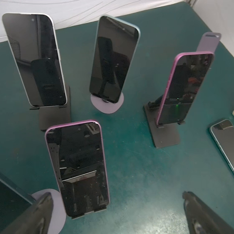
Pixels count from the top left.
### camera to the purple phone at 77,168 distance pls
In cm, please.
20.2 cm

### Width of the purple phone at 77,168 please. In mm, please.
71 mm

